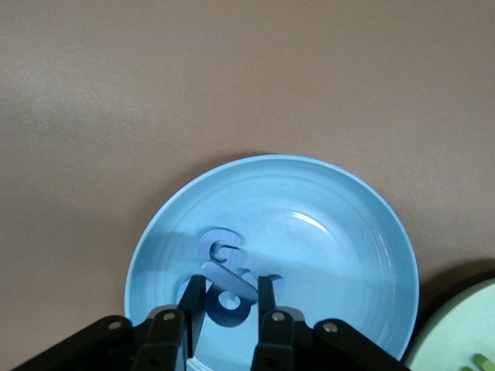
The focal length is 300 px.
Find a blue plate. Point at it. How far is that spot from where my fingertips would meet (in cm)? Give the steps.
Where the fingertips would meet: at (231, 302), depth ≈ 16.4 cm
Blue plate: at (295, 219), depth ≈ 21.5 cm
Ahead = object depth − fingertip depth = 21.5 − 16.4 = 5.1 cm
Right of the fingertips ≈ 4.3 cm
Down from the fingertips ≈ -4.0 cm
Straight-line distance = √(ahead² + right² + down²) = √(5.1² + 4.3² + (-4.0)²) = 7.8 cm
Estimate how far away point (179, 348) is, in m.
0.092
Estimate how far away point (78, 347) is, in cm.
9.6
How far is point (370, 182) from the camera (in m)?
0.222
